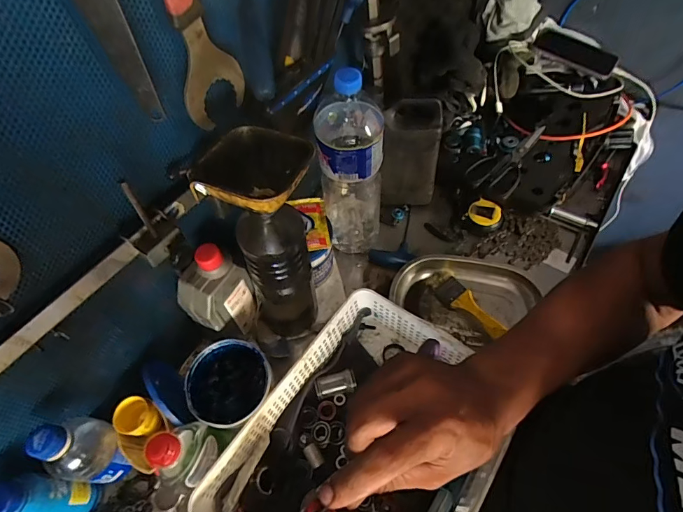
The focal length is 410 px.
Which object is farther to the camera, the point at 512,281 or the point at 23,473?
the point at 512,281

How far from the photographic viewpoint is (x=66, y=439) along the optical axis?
405 mm

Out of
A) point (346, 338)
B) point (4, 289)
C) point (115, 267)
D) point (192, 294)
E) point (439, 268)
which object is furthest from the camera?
point (439, 268)

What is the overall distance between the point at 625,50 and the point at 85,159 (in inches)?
34.13

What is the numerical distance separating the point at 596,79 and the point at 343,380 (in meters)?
0.69

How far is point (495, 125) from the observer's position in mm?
737

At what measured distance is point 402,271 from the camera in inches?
24.57

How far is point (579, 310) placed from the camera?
1.165 feet

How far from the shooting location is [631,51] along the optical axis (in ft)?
2.37

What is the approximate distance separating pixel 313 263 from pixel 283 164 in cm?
21.3

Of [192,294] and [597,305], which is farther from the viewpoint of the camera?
[192,294]

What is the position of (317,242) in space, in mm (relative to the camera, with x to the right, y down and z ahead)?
(-35, -20, 584)

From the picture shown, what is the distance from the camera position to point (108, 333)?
457 mm

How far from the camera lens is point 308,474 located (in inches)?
19.57

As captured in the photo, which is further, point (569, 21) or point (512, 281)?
point (569, 21)

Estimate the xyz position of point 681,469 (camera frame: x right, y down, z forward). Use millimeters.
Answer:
(175, 110, 209)

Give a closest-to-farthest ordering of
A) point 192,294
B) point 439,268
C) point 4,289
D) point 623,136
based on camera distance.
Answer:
point 4,289, point 192,294, point 439,268, point 623,136

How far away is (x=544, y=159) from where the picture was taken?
685 mm

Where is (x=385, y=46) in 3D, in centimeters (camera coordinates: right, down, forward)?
(6.1, -29.3, 56.7)

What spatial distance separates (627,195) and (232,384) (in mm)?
952

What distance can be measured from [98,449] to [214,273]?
22.7cm

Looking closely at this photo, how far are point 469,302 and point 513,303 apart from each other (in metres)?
0.07

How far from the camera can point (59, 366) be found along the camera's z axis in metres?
0.42
